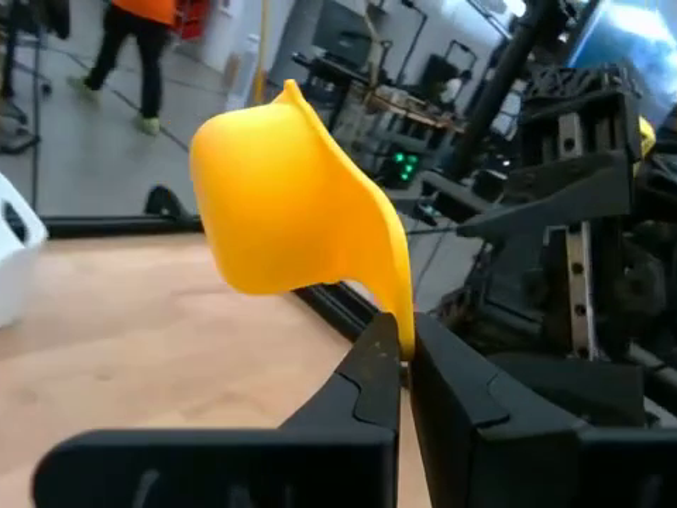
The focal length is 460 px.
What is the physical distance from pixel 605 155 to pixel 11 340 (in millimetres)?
420

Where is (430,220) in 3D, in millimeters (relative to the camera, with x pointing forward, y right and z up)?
(1017, 207, 74)

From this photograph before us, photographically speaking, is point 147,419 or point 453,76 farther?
point 453,76

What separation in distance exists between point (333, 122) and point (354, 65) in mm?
615

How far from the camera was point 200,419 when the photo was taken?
0.363 meters

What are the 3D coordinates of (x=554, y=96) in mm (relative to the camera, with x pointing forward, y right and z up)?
(231, 112, 81)

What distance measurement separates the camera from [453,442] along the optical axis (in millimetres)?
63

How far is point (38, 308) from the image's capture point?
0.399 metres

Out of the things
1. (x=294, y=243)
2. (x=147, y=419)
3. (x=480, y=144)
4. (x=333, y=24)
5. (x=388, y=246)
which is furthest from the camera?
(x=333, y=24)

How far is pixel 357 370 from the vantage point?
0.074m

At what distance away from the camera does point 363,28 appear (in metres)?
4.265

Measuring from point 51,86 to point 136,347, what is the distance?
12.789ft

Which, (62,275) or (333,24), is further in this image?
(333,24)

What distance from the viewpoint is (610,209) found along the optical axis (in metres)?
0.199

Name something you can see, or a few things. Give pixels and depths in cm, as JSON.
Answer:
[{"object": "yellow measuring cup", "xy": [296, 198], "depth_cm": 13.6}]

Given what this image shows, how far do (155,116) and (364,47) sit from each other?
2.024 meters

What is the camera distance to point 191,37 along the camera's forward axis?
5.791 meters

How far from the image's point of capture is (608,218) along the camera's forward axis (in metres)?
0.210
